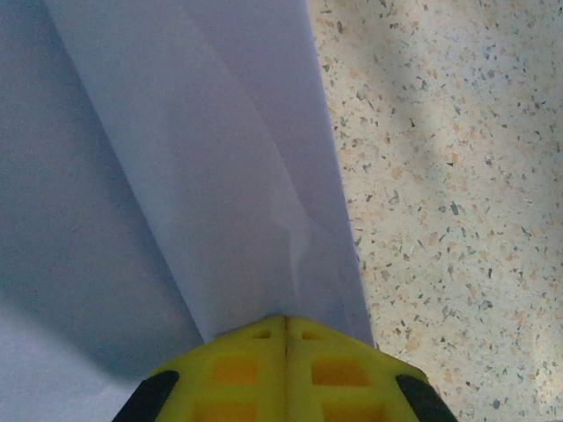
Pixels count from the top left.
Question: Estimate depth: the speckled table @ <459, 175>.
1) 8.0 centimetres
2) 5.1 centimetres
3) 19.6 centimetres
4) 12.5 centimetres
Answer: 4

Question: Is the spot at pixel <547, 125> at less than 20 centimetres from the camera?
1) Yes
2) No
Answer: 1

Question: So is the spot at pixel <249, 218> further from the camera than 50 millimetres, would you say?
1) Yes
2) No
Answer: 1

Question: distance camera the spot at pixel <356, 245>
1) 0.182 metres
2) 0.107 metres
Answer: 2

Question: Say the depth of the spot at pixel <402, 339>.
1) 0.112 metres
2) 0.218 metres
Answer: 1

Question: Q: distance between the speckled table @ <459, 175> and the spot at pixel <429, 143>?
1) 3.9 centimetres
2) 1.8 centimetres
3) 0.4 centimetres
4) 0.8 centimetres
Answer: 2

